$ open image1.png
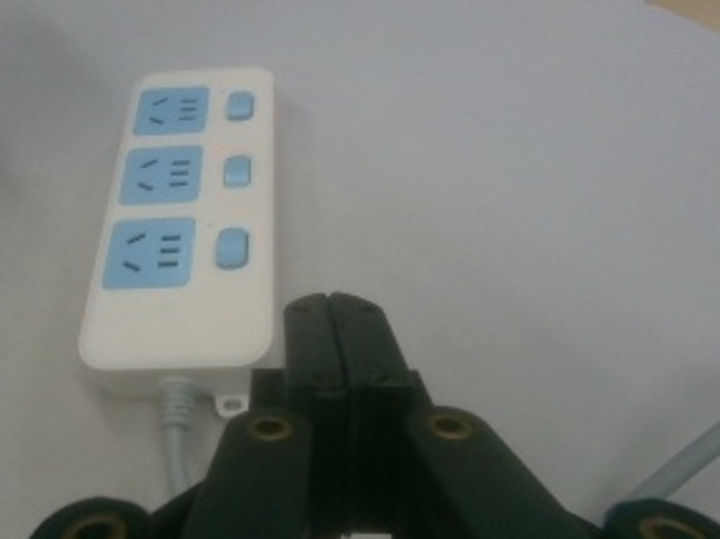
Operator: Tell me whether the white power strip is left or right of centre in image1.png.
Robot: left
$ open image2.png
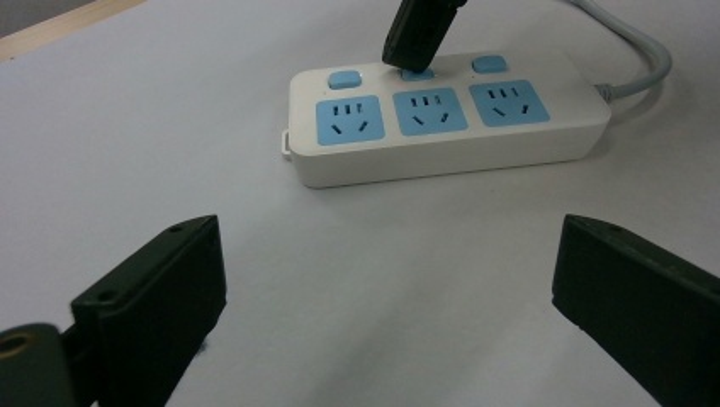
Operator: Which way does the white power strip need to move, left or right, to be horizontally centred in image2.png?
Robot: left
